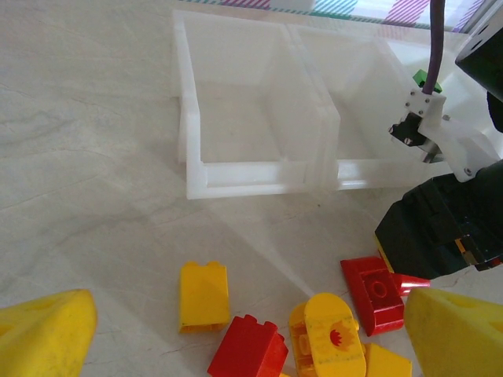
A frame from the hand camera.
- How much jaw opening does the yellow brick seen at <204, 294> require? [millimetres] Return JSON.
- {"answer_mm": 33}
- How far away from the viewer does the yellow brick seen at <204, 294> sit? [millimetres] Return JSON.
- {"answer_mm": 204}
